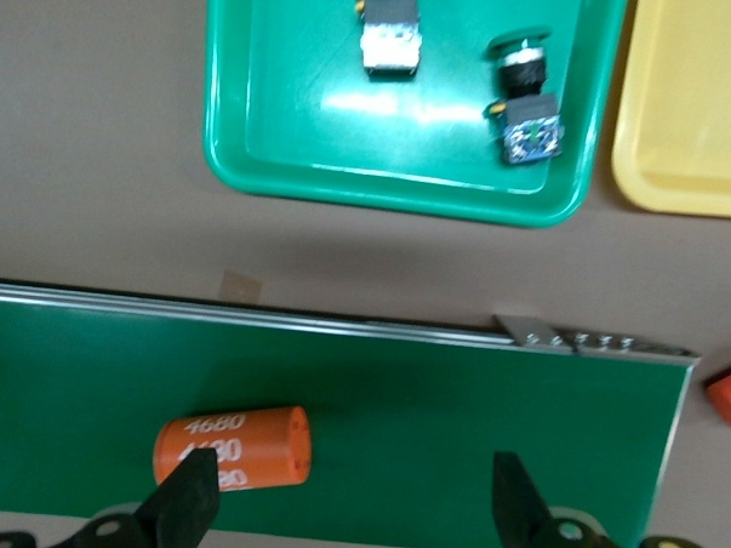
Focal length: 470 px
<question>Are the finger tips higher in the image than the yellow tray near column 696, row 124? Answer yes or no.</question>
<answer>no</answer>
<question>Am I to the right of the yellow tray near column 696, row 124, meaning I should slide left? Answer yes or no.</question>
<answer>no</answer>
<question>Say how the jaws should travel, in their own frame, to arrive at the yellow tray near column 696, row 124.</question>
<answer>right by 8.7 in / up by 6.1 in / forward by 6.7 in</answer>
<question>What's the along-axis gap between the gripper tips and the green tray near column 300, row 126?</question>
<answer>6.9 in</answer>
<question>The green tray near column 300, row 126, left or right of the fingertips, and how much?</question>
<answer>left by 2.0 in</answer>
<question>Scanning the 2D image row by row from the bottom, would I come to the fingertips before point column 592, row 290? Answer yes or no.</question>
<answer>yes</answer>
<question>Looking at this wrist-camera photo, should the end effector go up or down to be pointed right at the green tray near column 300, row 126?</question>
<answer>up</answer>
